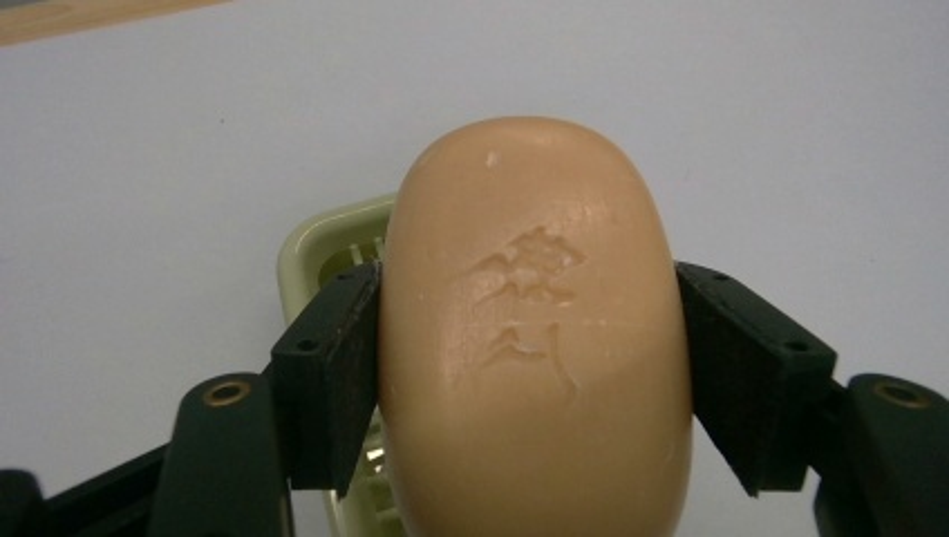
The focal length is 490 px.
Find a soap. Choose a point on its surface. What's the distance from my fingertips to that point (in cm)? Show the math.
Where the fingertips would meet: at (518, 296), depth: about 11.2 cm
Soap: at (536, 399), depth: about 7.0 cm
Ahead = object depth - fingertip depth = 7.0 - 11.2 = -4.2 cm
Right of the fingertips: about -0.1 cm
Down from the fingertips: about 1.3 cm
Distance = sqrt(ahead^2 + right^2 + down^2) = sqrt((-4.2)^2 + (-0.1)^2 + 1.3^2) = 4.4 cm
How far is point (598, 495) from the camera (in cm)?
7.0
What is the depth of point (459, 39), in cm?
25.2
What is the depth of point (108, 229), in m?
0.19
